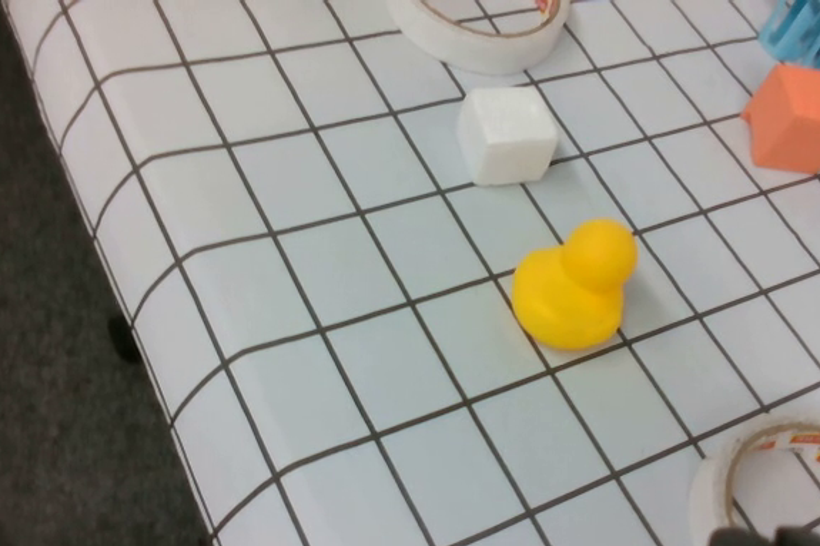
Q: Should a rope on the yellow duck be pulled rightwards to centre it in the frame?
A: no
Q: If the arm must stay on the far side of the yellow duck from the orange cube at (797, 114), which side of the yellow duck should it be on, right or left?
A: left
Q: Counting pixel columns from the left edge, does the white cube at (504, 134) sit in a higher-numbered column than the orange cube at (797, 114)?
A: no
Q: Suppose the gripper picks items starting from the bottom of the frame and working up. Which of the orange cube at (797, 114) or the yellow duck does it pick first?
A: the yellow duck
